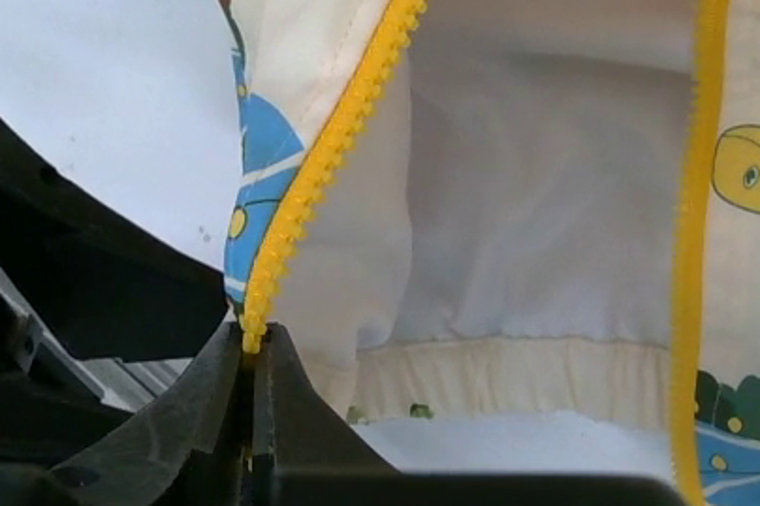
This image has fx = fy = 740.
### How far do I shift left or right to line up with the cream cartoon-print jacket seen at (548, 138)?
right: 3.5in

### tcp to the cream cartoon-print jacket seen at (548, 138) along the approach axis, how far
3.6in

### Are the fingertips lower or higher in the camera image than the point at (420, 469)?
higher

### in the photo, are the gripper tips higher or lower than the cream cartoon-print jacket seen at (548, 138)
lower

